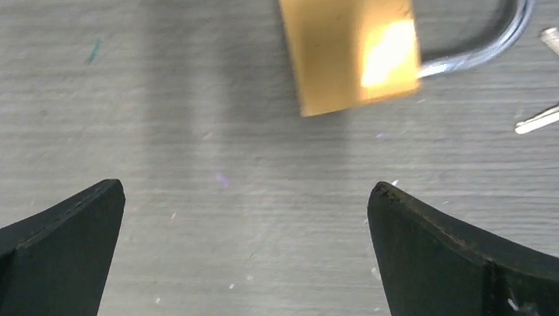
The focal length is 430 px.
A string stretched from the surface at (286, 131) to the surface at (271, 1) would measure 60 millimetres.
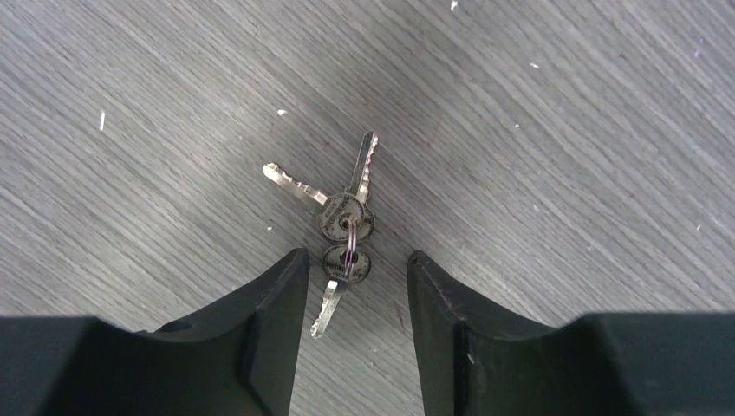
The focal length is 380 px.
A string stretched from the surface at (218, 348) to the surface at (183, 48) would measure 121 millimetres.
